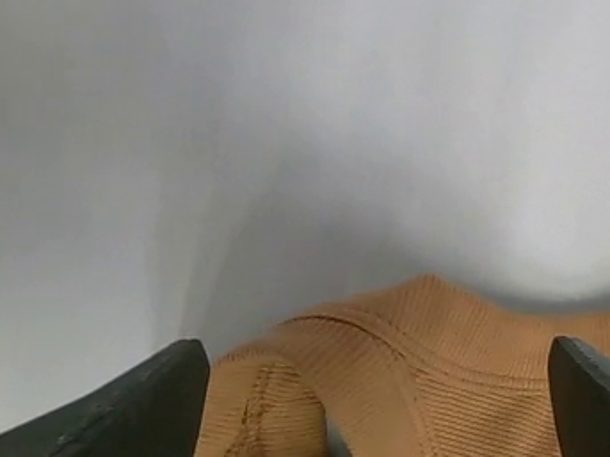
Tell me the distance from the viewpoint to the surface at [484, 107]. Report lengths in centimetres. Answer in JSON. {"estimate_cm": 19.4}
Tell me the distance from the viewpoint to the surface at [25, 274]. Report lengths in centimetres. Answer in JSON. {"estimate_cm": 18.2}
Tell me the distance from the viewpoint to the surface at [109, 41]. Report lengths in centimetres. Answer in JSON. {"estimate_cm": 17.9}
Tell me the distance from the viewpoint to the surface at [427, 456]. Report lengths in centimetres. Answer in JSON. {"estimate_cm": 18.7}
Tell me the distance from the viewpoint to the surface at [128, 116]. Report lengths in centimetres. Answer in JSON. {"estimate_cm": 18.1}
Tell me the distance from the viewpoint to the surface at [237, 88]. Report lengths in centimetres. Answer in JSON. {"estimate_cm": 18.4}
